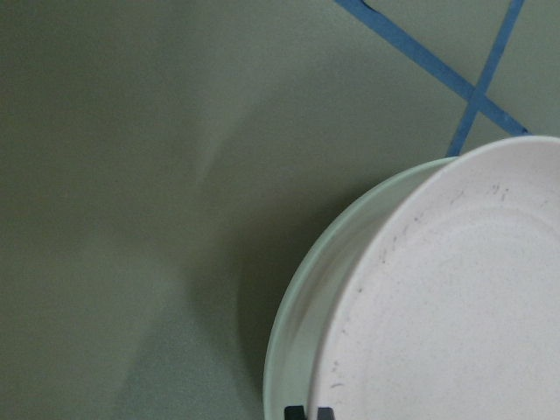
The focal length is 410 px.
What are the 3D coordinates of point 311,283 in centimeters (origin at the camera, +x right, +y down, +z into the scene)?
(1.5, 3.4, 19.6)

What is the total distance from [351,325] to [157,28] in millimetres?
149

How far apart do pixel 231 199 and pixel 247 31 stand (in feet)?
0.249

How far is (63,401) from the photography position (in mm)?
181

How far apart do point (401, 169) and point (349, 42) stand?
0.076 meters

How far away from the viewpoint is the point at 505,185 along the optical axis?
0.640 feet

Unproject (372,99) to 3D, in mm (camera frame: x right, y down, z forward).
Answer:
(49, -60, 215)

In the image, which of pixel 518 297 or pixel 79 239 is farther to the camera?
pixel 518 297

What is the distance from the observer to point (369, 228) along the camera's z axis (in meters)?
0.200

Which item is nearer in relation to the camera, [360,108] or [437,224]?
[437,224]

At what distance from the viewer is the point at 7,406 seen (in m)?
0.172

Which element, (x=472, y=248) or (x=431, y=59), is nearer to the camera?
(x=472, y=248)

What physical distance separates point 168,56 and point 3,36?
59mm

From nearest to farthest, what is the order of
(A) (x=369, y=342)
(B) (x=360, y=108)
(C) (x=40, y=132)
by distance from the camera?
(C) (x=40, y=132)
(A) (x=369, y=342)
(B) (x=360, y=108)

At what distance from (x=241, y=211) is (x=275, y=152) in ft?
0.108

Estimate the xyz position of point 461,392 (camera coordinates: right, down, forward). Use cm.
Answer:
(9.1, 9.1, 20.4)

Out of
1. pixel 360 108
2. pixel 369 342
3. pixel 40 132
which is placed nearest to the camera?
pixel 40 132

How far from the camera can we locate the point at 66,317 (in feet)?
0.573

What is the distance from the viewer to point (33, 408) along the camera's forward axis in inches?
6.94

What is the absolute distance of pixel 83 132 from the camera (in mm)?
164

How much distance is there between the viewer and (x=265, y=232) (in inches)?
8.09

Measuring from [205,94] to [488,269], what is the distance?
16.4 cm

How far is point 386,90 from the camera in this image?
8.58 inches
